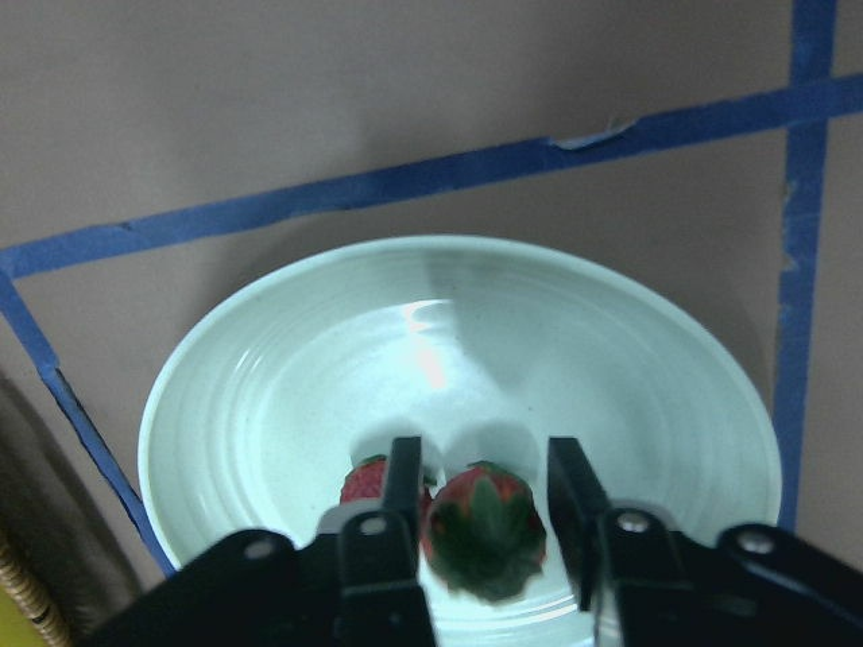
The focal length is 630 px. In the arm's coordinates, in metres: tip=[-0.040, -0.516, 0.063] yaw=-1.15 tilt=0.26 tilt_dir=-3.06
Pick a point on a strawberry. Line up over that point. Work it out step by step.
Strawberry: at (483, 533)
Going straight down, the gripper lands at: (492, 392)
Error right in the image ≈ -0.001 m
Error up in the image ≈ -0.025 m
Image right, in the arm's axes = (cos(yaw), sin(yaw)) = (cos(-1.15), sin(-1.15)) = (0.408, -0.913)
Image up, in the arm's axes = (-sin(yaw), cos(yaw)) = (0.913, 0.408)
Move = error right × image right + error up × image up = -0.001 × (0.408, -0.913) + (-0.025) × (0.913, 0.408) = (-0.023, -0.009) m
Target = tip + move = (-0.040, -0.516) + (-0.023, -0.009) = (-0.063, -0.525) m
Length of the move = √((-0.023)² + (-0.009)²) = 0.025 m
Lined up to begin with (within 0.02 m)? 0.025 ≥ 0.02, so no
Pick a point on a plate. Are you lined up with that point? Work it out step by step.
Plate: at (490, 347)
Going straight down, the gripper lands at: (492, 392)
Error right in the image ≈ 0.000 m
Error up in the image ≈ 0.017 m
Image right, in the arm's axes = (cos(yaw), sin(yaw)) = (cos(-1.15), sin(-1.15)) = (0.408, -0.913)
Image up, in the arm's axes = (-sin(yaw), cos(yaw)) = (0.913, 0.408)
Move = error right × image right + error up × image up = 0.000 × (0.408, -0.913) + 0.017 × (0.913, 0.408) = (0.016, 0.007) m
Target = tip + move = (-0.040, -0.516) + (0.016, 0.007) = (-0.024, -0.509) m
Length of the move = √(0.016² + 0.007²) = 0.017 m
Lined up (within 0.02 m)? 0.017 < 0.02, so yes
